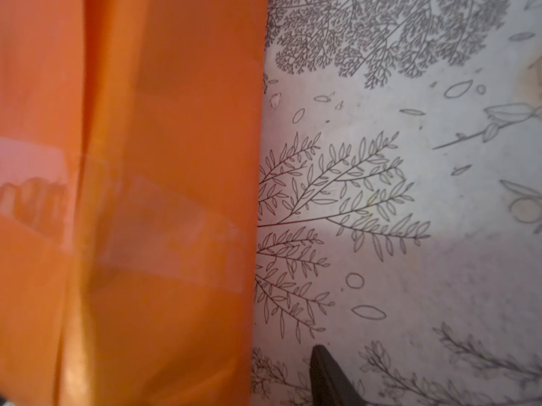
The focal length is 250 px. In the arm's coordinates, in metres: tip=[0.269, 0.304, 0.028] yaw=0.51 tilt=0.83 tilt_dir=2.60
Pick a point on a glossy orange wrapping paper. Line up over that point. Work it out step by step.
Glossy orange wrapping paper: pixel (79, 225)
Spot straight below the gripper: (272, 351)
Error right in the image ≈ -0.007 m
Error up in the image ≈ 0.038 m
Image right, in the arm's axes = (cos(yaw), sin(yaw)) = (cos(0.51), sin(0.51)) = (0.873, 0.488)
Image up, in the arm's axes = (-sin(yaw), cos(yaw)) = (-0.488, 0.873)
Move = error right · image right + error up · image up = -0.007 · (0.873, 0.488) + 0.038 · (-0.488, 0.873) = (-0.025, 0.030) m
Target = tip + move = (0.269, 0.304) + (-0.025, 0.030) = (0.244, 0.334) m
Length of the move = √((-0.025)² + 0.030²) = 0.039 m
Lined up before moving (within 0.02 m)? 0.039 ≥ 0.02, so no
